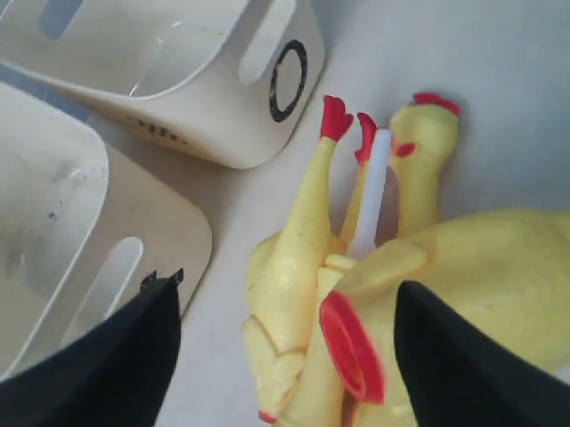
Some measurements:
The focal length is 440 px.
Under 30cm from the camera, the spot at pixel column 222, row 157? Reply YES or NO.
NO

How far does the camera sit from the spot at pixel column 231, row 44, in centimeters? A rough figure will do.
28

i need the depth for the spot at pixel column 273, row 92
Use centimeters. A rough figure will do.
34

